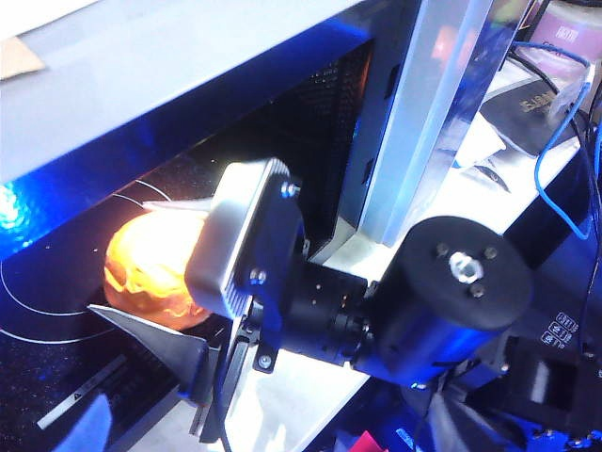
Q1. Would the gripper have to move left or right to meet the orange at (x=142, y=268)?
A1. left

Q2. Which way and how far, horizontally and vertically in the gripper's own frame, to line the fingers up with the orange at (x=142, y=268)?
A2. left by 3.4 inches, down by 2.3 inches

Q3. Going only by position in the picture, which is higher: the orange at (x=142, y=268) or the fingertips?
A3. the orange at (x=142, y=268)

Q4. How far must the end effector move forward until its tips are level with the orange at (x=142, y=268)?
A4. about 5.3 inches

